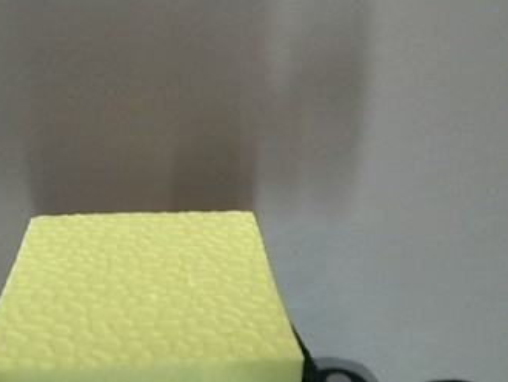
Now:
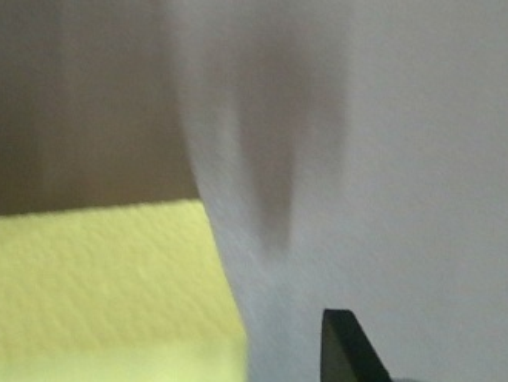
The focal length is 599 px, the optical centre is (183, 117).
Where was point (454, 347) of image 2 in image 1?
out of view
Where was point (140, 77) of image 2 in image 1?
out of view
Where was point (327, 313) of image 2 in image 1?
on the gripper
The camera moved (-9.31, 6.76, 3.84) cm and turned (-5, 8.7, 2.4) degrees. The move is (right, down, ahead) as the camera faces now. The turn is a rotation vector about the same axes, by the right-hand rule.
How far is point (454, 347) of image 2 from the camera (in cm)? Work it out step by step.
Same point in image 1: out of view, so can't triangulate
Depth by eye ≈ 19.1 cm
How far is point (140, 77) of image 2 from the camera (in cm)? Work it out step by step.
Same point in image 1: out of view, so can't triangulate
Depth by eye ≈ 15.5 cm
